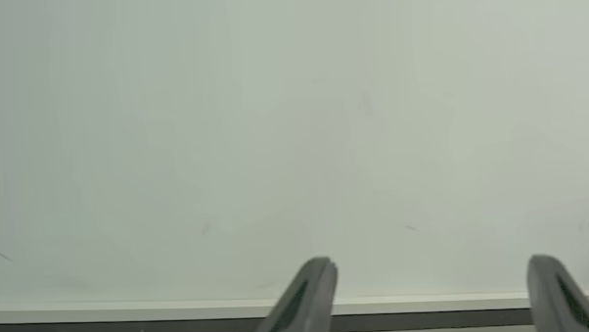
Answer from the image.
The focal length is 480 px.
Distance of the spot at (x=404, y=198) from camera < 0.5 m? Reply YES or NO. NO
Distance of the spot at (x=149, y=125) from camera < 1.2 m? Reply YES or NO. YES
Distance of the spot at (x=74, y=206) from camera < 1.6 m? Reply YES or NO. YES
Distance of the spot at (x=523, y=104) from camera < 0.31 m? Reply YES or NO. NO
